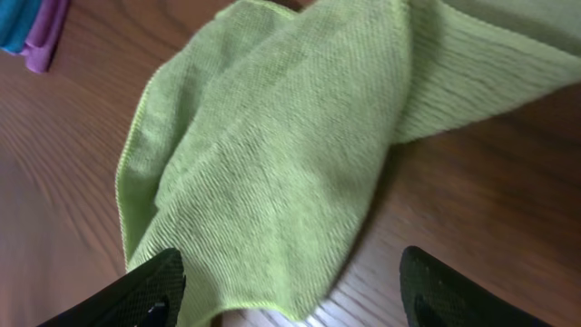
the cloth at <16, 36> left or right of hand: left
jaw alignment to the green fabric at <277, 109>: left by 0 cm, up by 4 cm
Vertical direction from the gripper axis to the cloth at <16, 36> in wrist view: up
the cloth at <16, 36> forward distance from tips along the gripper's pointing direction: 27 cm
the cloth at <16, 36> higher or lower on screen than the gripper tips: higher
